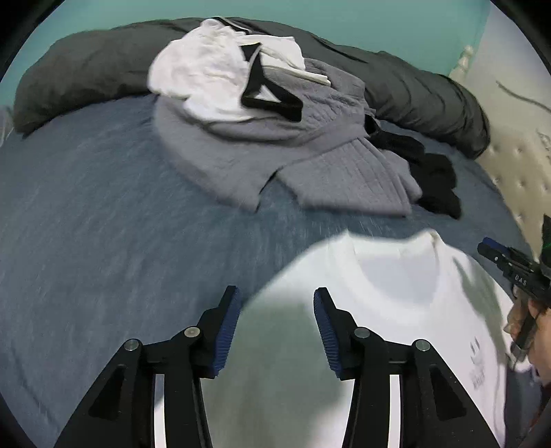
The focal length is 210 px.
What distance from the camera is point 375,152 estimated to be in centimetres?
26.5

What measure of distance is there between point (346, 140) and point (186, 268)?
26.1cm

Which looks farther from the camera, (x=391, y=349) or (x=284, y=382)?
(x=284, y=382)

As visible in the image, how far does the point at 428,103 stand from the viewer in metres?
0.447

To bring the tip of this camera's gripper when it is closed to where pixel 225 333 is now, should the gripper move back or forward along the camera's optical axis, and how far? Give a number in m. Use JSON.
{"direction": "back", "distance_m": 0.048}

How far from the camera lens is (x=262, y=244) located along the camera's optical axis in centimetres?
19.8

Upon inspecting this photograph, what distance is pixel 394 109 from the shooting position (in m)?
0.453

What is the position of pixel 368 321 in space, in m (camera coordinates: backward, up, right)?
(-0.164, -0.078, 0.081)

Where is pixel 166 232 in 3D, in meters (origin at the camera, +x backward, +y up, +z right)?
(-0.176, 0.001, -0.102)

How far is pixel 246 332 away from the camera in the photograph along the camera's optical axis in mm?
149

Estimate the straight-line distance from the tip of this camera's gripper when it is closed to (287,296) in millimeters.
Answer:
47

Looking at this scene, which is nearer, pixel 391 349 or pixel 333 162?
pixel 391 349

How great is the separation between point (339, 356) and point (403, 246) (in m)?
0.216

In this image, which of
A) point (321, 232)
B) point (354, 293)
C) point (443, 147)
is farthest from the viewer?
point (443, 147)

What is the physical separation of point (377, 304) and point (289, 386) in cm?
11.0

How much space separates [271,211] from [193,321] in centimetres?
13.4

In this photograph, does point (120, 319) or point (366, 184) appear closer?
point (120, 319)

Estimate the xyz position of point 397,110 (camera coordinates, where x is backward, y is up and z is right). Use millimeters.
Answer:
(-453, 347, 340)

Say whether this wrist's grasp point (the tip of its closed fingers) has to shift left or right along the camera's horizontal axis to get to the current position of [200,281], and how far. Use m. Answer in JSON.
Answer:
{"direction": "left", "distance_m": 0.062}

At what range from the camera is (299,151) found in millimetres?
263

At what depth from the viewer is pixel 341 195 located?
244 millimetres

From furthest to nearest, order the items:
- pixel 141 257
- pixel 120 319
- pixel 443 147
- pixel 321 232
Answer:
pixel 443 147 > pixel 321 232 > pixel 141 257 > pixel 120 319

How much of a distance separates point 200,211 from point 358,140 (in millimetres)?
238

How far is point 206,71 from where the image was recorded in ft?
0.805

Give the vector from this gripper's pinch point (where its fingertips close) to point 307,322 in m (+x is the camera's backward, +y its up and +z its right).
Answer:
(-0.033, -0.039, 0.025)

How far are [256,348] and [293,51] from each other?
524 mm

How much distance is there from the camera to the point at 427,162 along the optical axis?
1.079 ft
